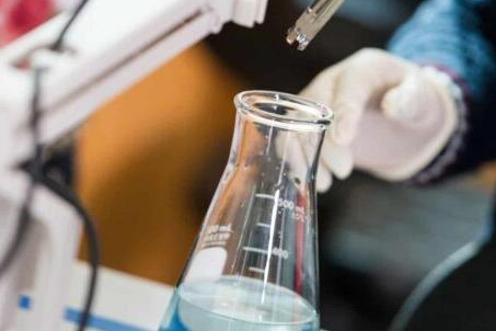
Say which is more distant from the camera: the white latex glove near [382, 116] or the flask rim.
The white latex glove

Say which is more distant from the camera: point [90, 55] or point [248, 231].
Point [248, 231]

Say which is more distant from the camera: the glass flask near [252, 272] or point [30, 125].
The glass flask near [252, 272]

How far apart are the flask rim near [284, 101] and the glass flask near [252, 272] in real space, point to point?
95 millimetres

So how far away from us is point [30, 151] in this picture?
579 millimetres

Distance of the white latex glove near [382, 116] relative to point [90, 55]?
473 millimetres

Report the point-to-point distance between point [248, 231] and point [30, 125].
180 millimetres

